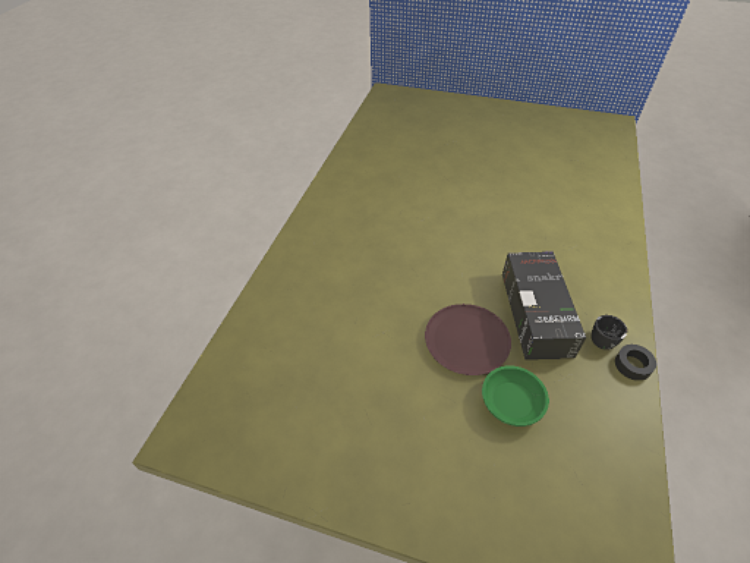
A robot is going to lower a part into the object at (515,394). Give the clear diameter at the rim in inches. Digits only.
3
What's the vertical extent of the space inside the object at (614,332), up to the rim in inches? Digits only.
1
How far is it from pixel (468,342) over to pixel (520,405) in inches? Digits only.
5
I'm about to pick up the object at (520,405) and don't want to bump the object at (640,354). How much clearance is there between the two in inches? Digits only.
5
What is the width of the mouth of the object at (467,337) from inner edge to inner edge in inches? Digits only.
5
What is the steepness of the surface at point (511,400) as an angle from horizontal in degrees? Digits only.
0
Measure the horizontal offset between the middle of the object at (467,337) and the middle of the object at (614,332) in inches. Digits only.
9
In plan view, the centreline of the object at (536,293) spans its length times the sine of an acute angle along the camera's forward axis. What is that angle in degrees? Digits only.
88
